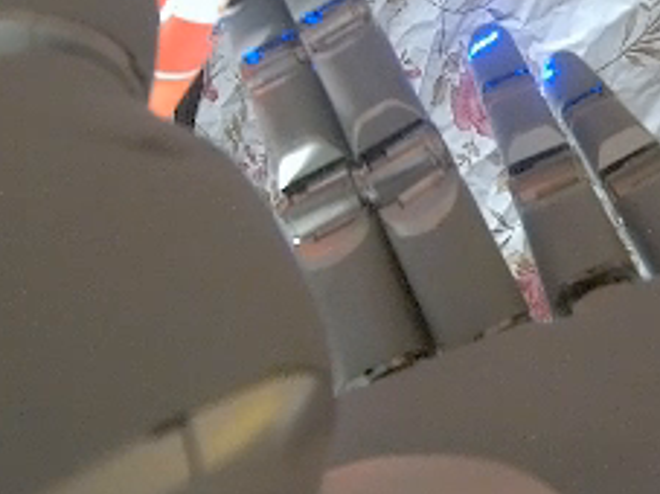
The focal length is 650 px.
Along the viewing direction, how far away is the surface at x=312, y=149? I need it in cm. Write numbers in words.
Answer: twelve centimetres
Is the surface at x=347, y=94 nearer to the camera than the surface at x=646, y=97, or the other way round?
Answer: the surface at x=347, y=94
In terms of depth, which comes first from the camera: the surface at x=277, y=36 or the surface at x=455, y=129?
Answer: the surface at x=277, y=36
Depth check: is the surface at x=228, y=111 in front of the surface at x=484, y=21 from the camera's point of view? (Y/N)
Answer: N
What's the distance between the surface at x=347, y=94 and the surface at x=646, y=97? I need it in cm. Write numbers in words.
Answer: forty-three centimetres
